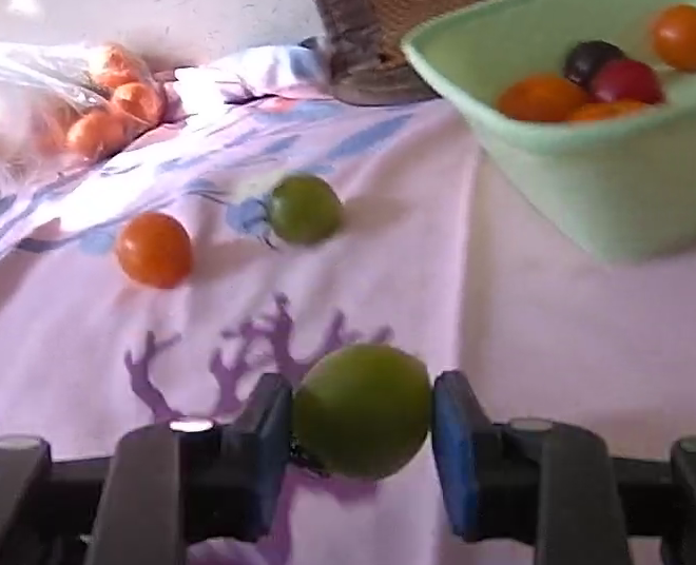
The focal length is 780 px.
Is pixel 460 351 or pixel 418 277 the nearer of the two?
pixel 460 351

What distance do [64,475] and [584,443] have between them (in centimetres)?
6.4

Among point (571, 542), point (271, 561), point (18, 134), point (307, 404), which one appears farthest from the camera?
point (18, 134)

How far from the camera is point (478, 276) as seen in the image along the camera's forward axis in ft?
0.80

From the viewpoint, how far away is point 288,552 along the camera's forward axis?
0.574 ft

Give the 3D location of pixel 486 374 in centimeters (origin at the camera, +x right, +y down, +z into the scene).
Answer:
(3.6, 2.5, 20.5)

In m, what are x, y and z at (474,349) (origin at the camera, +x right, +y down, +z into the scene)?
(0.034, 0.019, 0.215)

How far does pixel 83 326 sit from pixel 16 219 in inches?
6.91

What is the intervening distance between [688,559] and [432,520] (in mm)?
94

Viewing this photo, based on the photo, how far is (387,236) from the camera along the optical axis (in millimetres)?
281

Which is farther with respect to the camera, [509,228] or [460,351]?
[509,228]

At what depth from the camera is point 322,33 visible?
0.51 m

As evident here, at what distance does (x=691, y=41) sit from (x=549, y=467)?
0.914 feet

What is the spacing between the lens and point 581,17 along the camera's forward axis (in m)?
0.33

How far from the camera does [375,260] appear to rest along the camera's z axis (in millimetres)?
270

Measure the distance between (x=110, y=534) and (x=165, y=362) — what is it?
7.49 inches

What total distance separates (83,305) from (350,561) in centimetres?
19.0

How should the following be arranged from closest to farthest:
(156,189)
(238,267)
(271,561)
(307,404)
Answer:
(307,404)
(271,561)
(238,267)
(156,189)

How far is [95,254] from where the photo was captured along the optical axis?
1.164 ft

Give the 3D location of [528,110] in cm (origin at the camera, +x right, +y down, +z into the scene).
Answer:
(6.4, -6.0, 26.7)

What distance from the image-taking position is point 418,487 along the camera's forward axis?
18.0 centimetres

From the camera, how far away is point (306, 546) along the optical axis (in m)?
0.17

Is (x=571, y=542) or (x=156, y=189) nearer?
(x=571, y=542)
